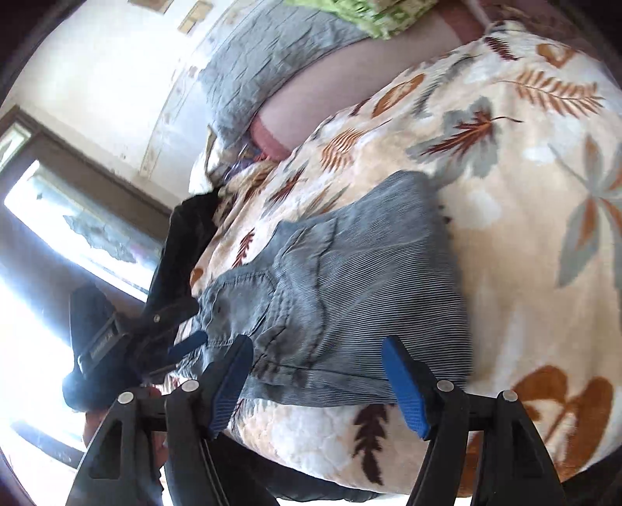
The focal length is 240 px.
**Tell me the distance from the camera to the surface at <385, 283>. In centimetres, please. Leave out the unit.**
15.2

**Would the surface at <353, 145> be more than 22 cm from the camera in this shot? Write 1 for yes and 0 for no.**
1

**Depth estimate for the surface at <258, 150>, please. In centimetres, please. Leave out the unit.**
71.9

